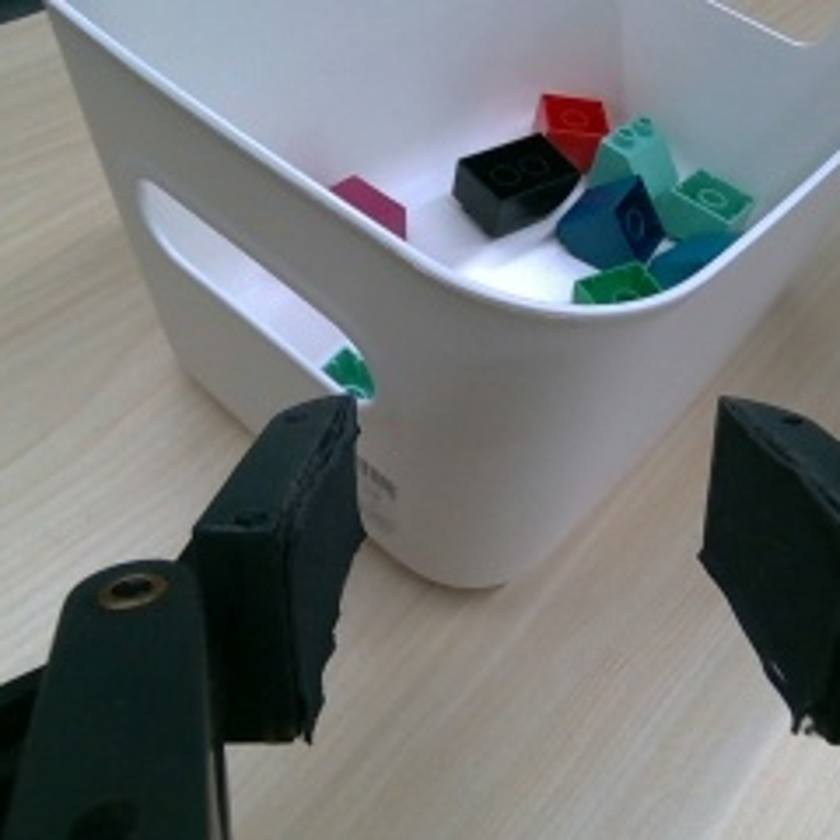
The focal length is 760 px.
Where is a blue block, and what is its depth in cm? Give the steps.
Location: (610, 229)
Endpoints: (564, 243), (657, 212)
Span in the image = sqrt((657 - 564)^2 + (243 - 212)^2) = 98 px
Real span ≈ 4.3 cm
Depth = focal length * real span / span in the image = 760 * 4.3 / 98 = 33.3 cm
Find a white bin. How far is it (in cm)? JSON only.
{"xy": [253, 99], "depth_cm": 26.5}
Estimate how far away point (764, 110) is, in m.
0.330
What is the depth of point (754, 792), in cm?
22.6
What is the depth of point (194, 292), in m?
0.214
